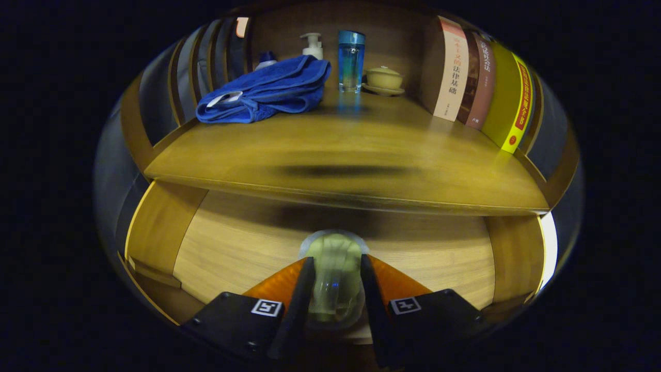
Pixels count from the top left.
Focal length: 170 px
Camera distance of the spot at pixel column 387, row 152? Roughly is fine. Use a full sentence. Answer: Measured from the camera, the spot at pixel column 387, row 152 is 12 centimetres away.
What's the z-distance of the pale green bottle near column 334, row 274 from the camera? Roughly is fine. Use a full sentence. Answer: The distance between the lens and the pale green bottle near column 334, row 274 is 12 centimetres.
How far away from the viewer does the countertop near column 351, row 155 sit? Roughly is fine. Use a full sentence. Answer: The camera sees the countertop near column 351, row 155 at a depth of 12 centimetres.
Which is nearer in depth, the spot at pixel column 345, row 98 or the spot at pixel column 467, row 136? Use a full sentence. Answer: Checking the spot at pixel column 345, row 98 against the spot at pixel column 467, row 136, the one with less depth is the spot at pixel column 467, row 136.
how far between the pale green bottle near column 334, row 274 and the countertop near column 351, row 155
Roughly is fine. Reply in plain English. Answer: Straight-line distance, the pale green bottle near column 334, row 274 to the countertop near column 351, row 155: 11 centimetres.
